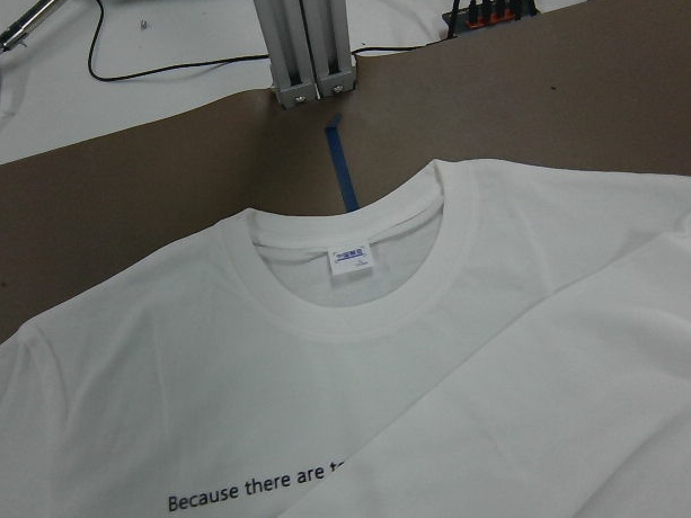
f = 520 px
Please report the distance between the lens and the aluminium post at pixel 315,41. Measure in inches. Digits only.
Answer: 15.1
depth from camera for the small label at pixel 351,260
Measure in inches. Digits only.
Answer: 15.1
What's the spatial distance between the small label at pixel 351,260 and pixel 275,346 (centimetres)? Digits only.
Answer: 8.2
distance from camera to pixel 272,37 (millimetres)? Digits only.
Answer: 373
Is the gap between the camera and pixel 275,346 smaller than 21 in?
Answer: yes
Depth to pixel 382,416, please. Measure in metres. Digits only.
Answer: 0.339
